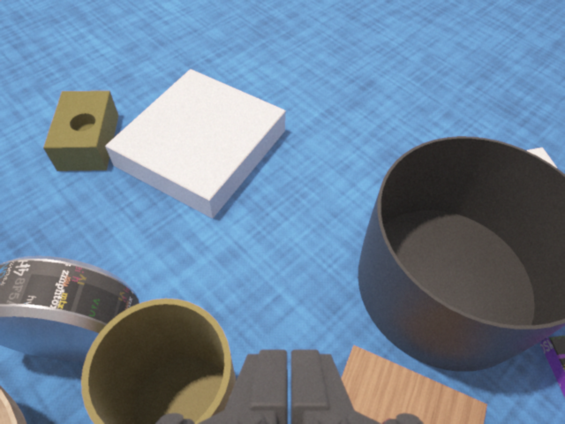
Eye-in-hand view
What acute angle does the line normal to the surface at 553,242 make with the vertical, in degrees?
89
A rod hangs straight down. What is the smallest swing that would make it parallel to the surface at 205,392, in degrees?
90
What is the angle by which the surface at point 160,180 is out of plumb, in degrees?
0
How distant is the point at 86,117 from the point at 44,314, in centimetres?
21.1
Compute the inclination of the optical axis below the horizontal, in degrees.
56
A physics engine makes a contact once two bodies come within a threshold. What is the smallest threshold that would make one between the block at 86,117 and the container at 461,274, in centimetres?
22.2
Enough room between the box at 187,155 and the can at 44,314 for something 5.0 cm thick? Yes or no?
yes
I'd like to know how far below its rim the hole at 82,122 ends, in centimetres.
1.2
